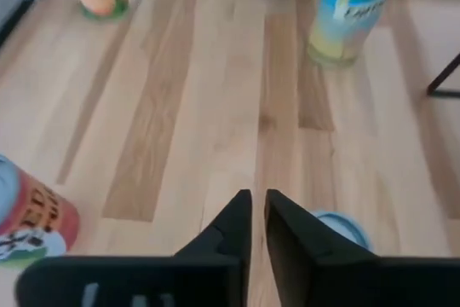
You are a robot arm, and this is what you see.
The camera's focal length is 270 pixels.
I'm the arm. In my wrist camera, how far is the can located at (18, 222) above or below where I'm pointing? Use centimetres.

4.1 centimetres down

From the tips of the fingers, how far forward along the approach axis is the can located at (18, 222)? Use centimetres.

4.5 centimetres

